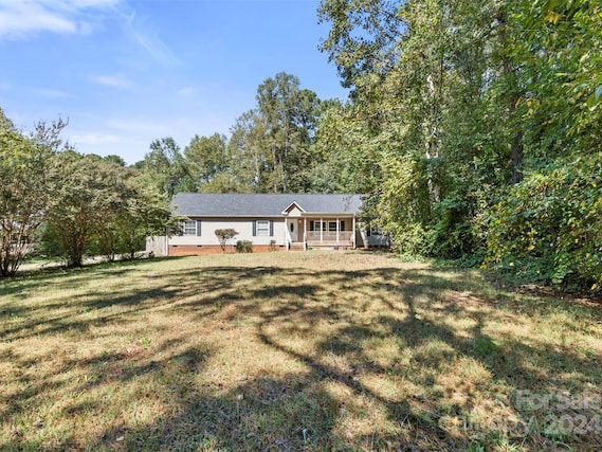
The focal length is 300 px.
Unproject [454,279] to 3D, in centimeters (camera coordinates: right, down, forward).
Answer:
(357, 126, 730)

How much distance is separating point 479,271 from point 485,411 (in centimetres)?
714

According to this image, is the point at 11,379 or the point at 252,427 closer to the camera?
the point at 252,427

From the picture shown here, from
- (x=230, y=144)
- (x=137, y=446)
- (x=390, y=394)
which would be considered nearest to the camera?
(x=137, y=446)

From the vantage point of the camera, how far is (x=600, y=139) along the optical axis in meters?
4.72

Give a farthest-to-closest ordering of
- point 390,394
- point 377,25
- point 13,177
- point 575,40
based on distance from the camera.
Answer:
point 377,25, point 13,177, point 575,40, point 390,394

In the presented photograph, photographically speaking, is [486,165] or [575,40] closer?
[575,40]

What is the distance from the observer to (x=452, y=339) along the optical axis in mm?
3714

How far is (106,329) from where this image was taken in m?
3.93

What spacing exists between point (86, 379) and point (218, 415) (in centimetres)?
141

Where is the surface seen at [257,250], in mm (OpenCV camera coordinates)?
(-3124, 1722, 21451)

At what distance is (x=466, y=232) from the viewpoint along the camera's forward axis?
10535 mm

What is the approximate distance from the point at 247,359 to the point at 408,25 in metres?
12.5

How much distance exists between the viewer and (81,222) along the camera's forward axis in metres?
11.6

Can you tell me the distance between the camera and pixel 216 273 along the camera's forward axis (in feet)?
28.4

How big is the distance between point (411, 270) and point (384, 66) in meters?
8.57

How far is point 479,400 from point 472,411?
187mm

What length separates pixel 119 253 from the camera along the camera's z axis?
1472 cm

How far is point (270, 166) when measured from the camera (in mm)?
37011

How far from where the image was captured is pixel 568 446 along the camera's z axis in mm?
2040

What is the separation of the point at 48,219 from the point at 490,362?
1218 centimetres

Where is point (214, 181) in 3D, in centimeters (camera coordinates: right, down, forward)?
(-1035, -527, 3556)

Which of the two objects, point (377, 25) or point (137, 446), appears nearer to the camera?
point (137, 446)
